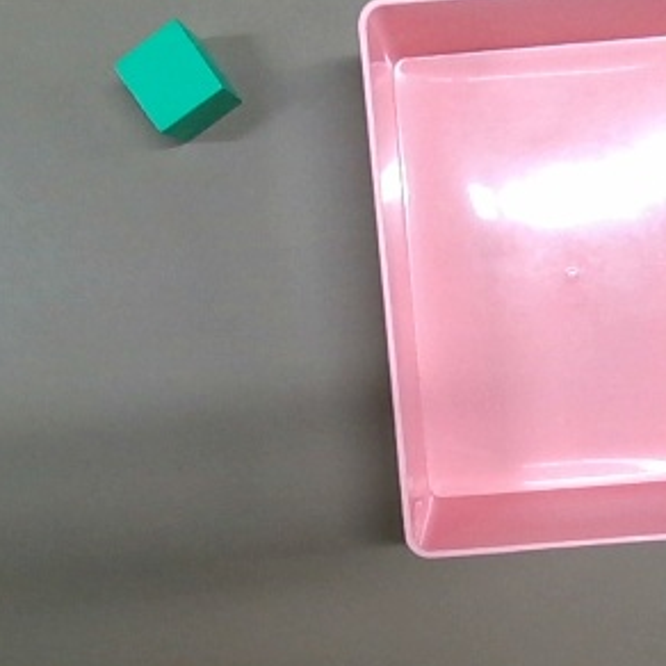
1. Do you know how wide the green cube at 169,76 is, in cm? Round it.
That'd be about 5 cm.
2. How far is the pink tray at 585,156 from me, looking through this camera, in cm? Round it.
The camera is 58 cm from the pink tray at 585,156.
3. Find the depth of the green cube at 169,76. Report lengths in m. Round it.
The depth is 0.53 m.
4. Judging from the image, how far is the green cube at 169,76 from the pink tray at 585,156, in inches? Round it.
Somewhere around 10 in.
